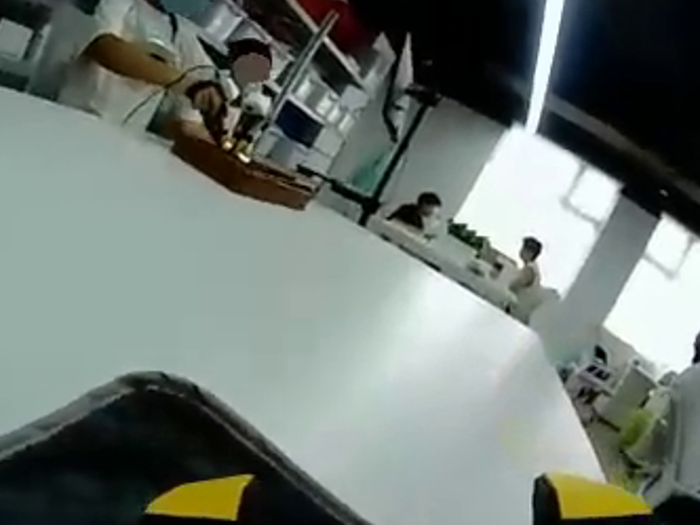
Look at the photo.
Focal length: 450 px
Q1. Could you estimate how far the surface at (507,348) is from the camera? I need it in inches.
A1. approx. 33.1 in

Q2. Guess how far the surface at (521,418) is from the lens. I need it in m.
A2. approx. 0.465 m

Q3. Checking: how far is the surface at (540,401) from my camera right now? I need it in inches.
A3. approx. 22.9 in

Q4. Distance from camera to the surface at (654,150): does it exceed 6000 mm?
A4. no

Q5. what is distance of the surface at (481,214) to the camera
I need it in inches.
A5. approx. 214.9 in

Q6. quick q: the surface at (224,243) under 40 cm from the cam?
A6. no

